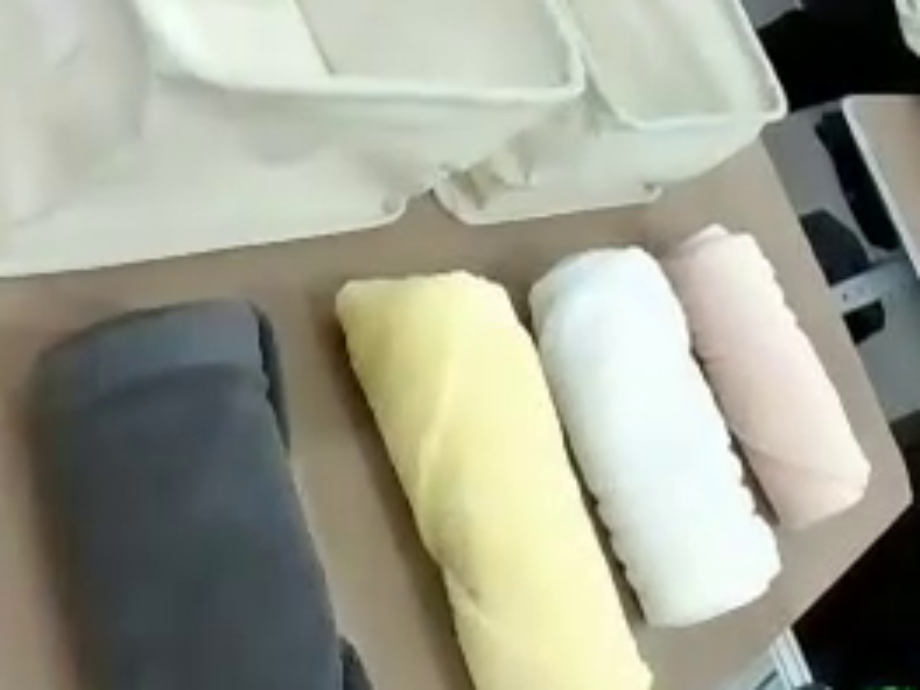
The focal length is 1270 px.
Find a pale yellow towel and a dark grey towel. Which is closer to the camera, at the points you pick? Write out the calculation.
Pale yellow towel: at (442, 345), depth ~ 55.1 cm
Dark grey towel: at (232, 677), depth ~ 38.6 cm
Depths: 38.6 < 55.1
Closer: dark grey towel
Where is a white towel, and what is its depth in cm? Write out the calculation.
Pixel: (652, 436)
Edge pixels: (578, 258), (720, 612)
Size in the image = sqrt((720 - 578)**2 + (612 - 258)**2) = 381 px
True size ~ 20.4 cm
Depth = focal length * true size / size in the image = 1270 * 20.4 / 381 = 68.0 cm
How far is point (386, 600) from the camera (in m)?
0.547
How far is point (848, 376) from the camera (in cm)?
111.7
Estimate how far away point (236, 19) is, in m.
0.614
